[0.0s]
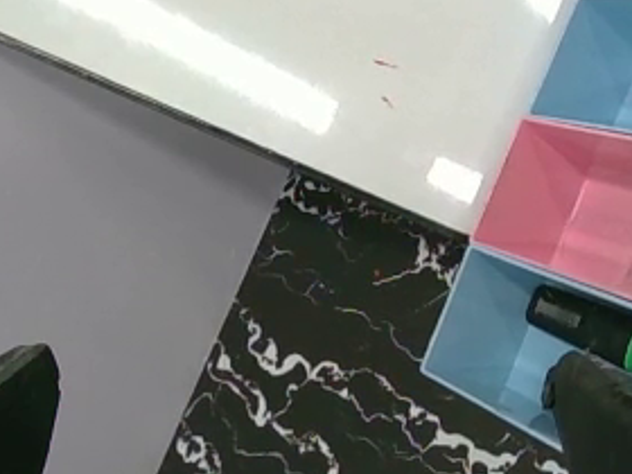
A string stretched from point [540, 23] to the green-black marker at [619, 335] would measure 20 cm.
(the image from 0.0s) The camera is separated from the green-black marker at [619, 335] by 45 cm.
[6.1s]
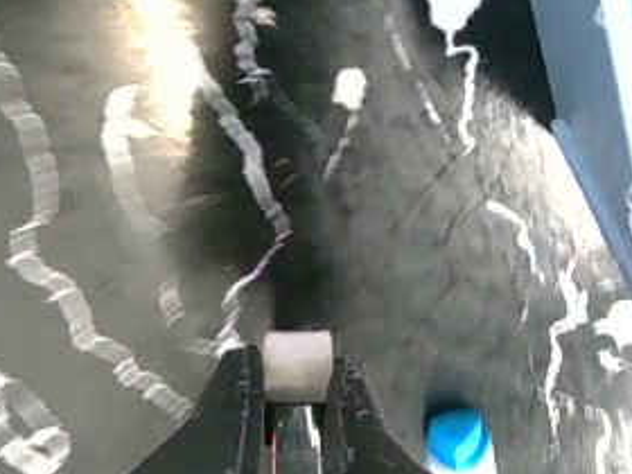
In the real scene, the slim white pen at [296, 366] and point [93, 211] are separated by 5 cm, point to point.
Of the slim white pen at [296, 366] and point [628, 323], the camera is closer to the slim white pen at [296, 366].
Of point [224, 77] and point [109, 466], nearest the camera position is point [224, 77].
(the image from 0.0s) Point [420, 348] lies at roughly 58 cm from the camera.
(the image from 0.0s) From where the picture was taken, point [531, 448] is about 49 cm away.
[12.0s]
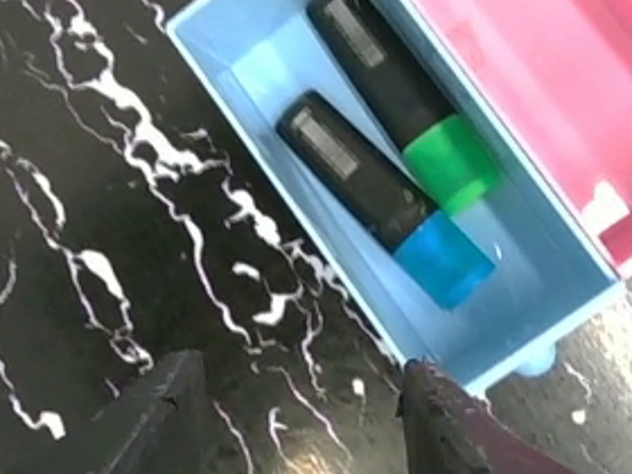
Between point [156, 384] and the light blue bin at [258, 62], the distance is 27 cm.
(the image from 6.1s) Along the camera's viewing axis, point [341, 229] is 16 cm out.
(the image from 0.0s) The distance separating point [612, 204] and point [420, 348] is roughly 16 cm.
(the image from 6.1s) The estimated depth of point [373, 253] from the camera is 16 cm.
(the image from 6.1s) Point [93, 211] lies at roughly 16 cm from the camera.
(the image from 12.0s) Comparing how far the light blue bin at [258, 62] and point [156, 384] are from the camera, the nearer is point [156, 384].
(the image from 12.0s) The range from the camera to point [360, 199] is 35 cm.
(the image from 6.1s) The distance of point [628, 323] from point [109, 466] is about 11 cm.
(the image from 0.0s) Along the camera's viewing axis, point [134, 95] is 55 cm out.
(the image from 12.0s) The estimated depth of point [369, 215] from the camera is 35 cm.
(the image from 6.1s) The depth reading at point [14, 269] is 16 cm.
